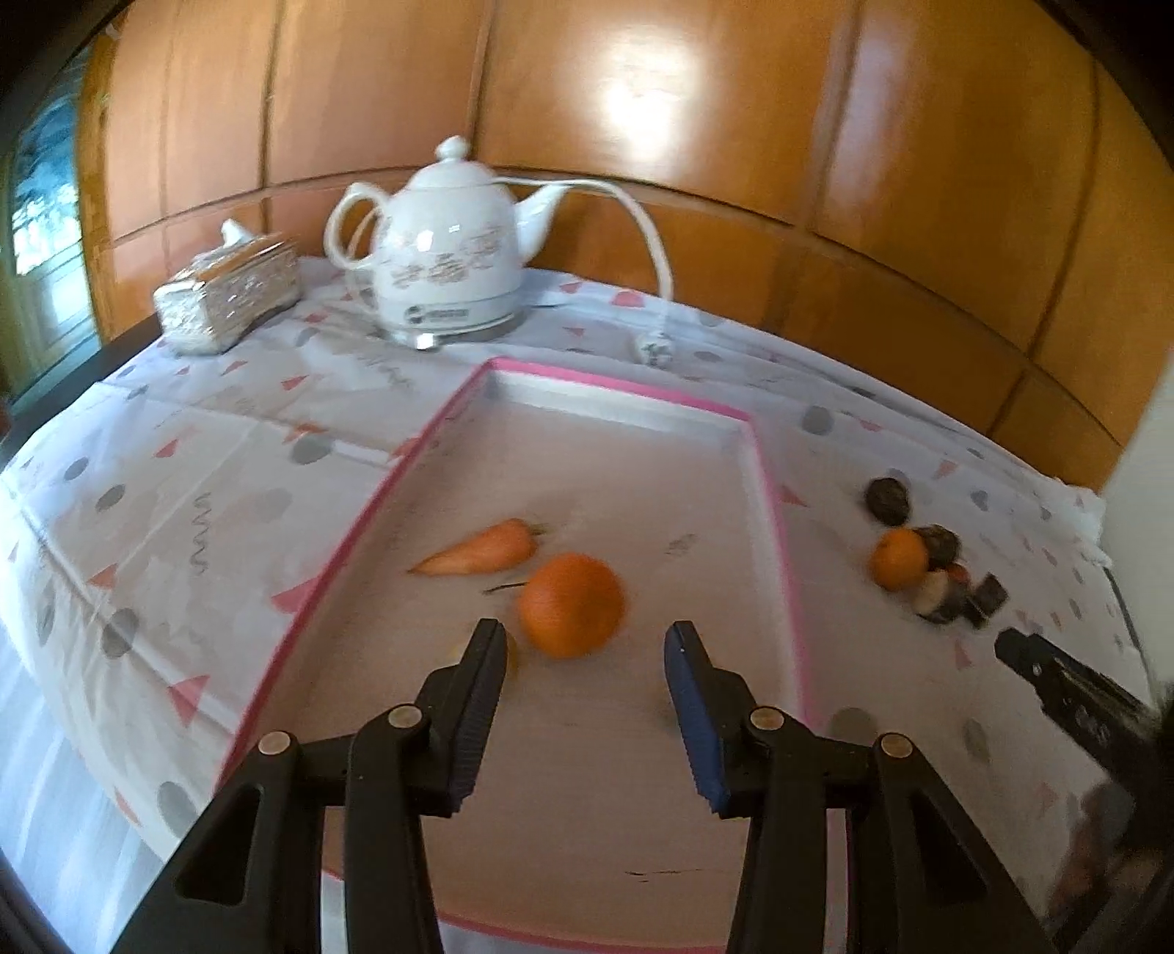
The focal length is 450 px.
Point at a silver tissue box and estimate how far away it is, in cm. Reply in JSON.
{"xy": [227, 294], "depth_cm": 32.8}
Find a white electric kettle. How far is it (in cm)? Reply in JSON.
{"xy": [447, 250], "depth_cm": 31.8}
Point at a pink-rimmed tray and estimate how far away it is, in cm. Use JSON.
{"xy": [697, 489], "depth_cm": 26.5}
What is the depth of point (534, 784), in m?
0.135
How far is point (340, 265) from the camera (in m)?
0.349
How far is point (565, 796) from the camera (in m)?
0.133
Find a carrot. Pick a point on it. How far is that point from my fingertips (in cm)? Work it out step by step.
Where the fingertips would meet: at (582, 627), depth ≈ 13.1 cm
Carrot: at (484, 549), depth ≈ 19.2 cm
Ahead = object depth - fingertip depth = 19.2 - 13.1 = 6.1 cm
Right of the fingertips ≈ -4.2 cm
Down from the fingertips ≈ -1.8 cm
Distance = √(ahead² + right² + down²) = √(6.1² + (-4.2)² + (-1.8)²) = 7.6 cm
